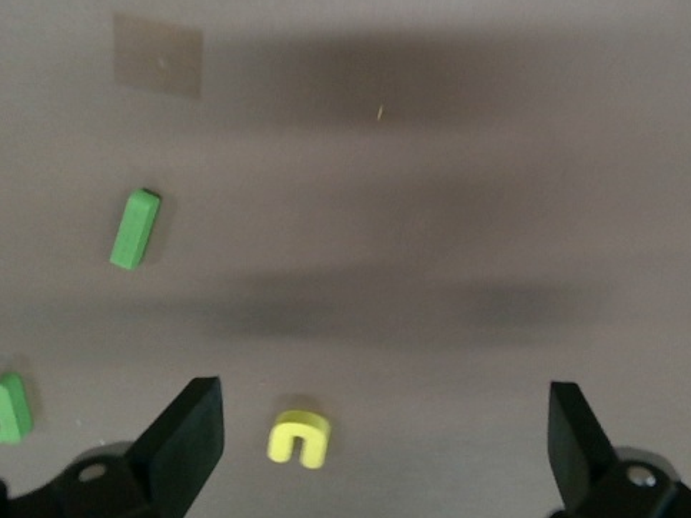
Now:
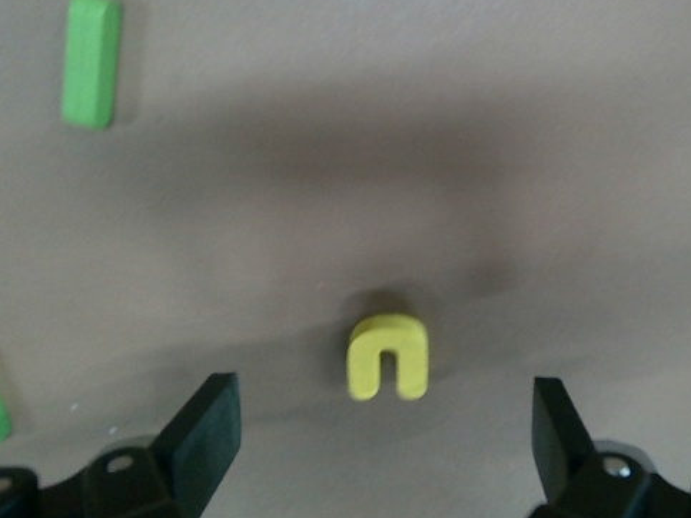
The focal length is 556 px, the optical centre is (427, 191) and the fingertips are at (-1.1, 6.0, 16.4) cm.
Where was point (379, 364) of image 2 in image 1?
[291, 443]
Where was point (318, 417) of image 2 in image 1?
[245, 466]
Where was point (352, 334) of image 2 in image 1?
[276, 421]
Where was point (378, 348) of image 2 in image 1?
[292, 433]
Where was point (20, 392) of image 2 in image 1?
[41, 398]
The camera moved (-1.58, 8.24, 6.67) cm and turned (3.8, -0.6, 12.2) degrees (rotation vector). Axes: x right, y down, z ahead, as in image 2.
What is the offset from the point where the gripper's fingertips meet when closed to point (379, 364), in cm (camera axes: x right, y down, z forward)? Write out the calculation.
In image 1: (291, 443)
Lens distortion: small
Corrected for the turn = (291, 443) rotated by (-3.8, 0.6, -12.2) degrees = (355, 512)
Shift in y = 512 - 364 = 148 px
Pixels from centre = 512 - 191 = 321 px
Depth = (focal length * move down - pixels from centre * move ahead) / shift = (556 * 8.24 - 321 * 6.67) / 148 = (4581.44 - 2141.07) / 148 = 2440.37 / 148 = 16.5 cm
Right of the camera = (x - centre x) * depth / focal length = (379 - 427) * 16.5 / 556 = -1.4 cm
Down from the camera = (y - centre y) * depth / focal length = (364 - 191) * 16.5 / 556 = 5.1 cm
Offset = (right, down, depth) - fingertips = (-1.4, 5.1, 16.5) - (-1.1, 6.0, 16.4) = (-0.3, -0.9, 0.1) cm
Would the fingertips close on that exact spot? yes
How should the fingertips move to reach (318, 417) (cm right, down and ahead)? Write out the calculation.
In image 1: (245, 466)
Lens distortion: small
Corrected for the turn = (245, 466) rotated by (-3.8, 0.6, -12.2) degrees = (313, 546)
Shift in y = 546 - 417 = 129 px
Pixels from centre = 546 - 191 = 355 px
Depth = (focal length * move down - pixels from centre * move ahead) / shift = (556 * 8.24 - 355 * 6.67) / 129 = (4581.44 - 2367.85) / 129 = 2213.59 / 129 = 17.2 cm
Right of the camera = (x - centre x) * depth / focal length = (318 - 427) * 17.2 / 556 = -3.4 cm
Down from the camera = (y - centre y) * depth / focal length = (417 - 191) * 17.2 / 556 = 7.0 cm
Offset = (right, down, depth) - fingertips = (-3.4, 7.0, 17.2) - (-1.1, 6.0, 16.4) = (-2.3, 1.0, 0.8) cm
Would the fingertips close on that exact spot? maybe
